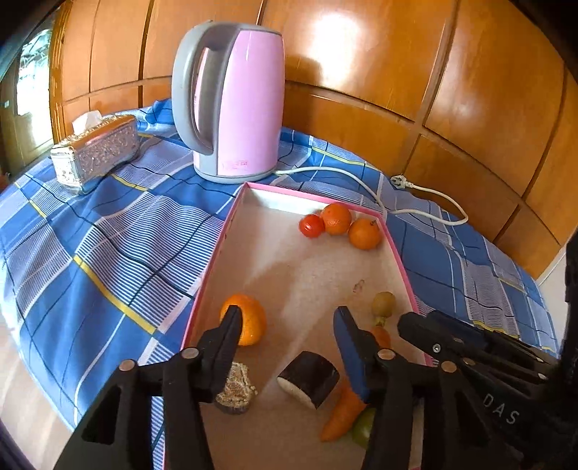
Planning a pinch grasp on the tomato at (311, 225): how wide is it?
I'd estimate 2.9 cm.
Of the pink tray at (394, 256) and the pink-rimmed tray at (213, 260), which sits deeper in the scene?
The pink tray is the more distant one.
